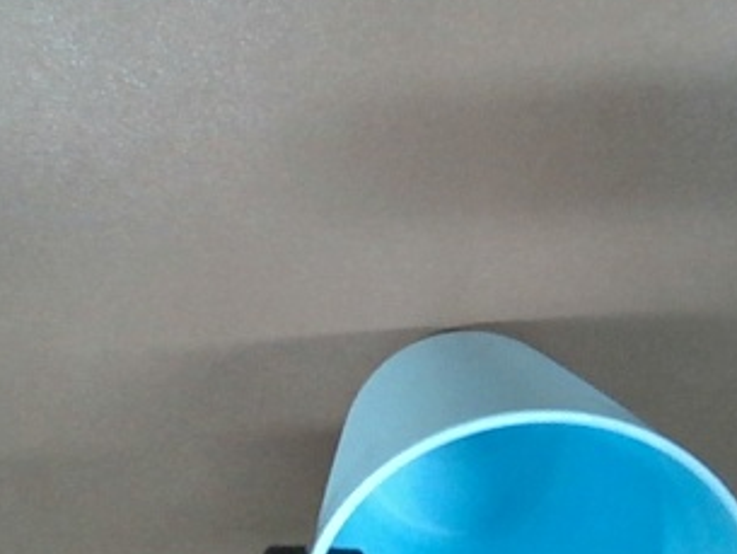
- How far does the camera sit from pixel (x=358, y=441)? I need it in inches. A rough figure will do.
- 7 inches from the camera.
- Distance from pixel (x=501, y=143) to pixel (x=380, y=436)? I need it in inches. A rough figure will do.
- Approximately 3 inches.
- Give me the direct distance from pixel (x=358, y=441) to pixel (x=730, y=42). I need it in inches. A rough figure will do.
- Best guess: 5 inches.
